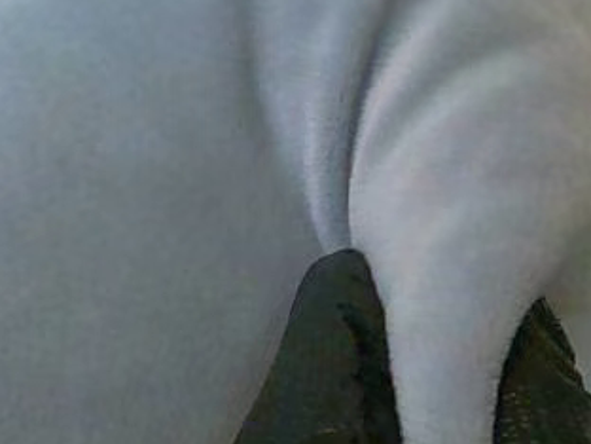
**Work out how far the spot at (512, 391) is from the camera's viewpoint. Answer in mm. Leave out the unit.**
65

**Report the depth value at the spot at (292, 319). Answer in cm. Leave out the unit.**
7.7

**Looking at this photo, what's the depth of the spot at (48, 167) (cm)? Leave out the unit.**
10.2

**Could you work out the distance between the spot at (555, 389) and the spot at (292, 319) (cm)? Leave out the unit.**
2.6

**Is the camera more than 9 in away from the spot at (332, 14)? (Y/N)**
N

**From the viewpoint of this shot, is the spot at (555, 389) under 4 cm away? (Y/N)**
N

